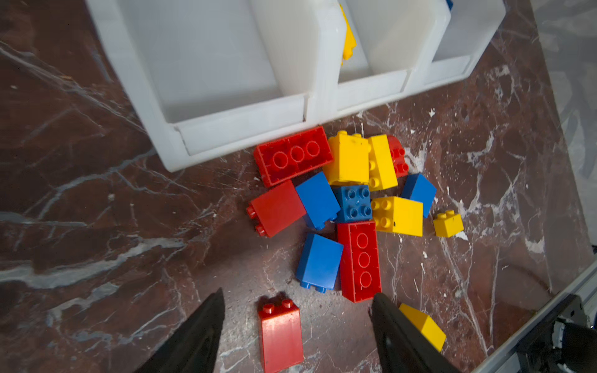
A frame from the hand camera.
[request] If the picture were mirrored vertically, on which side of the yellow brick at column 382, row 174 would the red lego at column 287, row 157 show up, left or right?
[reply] left
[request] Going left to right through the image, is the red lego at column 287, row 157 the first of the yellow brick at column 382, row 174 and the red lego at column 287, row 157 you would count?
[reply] yes
